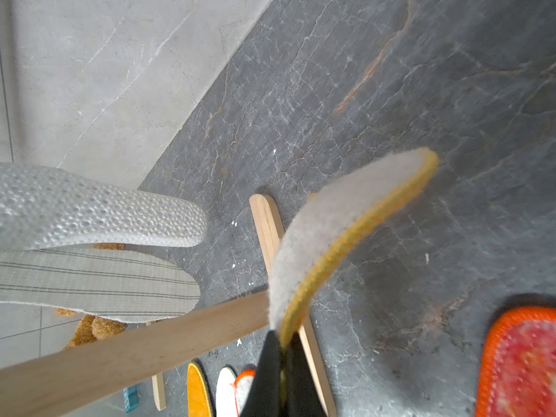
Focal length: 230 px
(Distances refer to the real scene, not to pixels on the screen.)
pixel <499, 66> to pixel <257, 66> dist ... 236 millimeters
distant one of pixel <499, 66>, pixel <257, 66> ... pixel <257, 66>
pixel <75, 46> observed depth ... 309 millimeters
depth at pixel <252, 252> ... 288 millimeters
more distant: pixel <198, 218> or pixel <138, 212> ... pixel <198, 218>
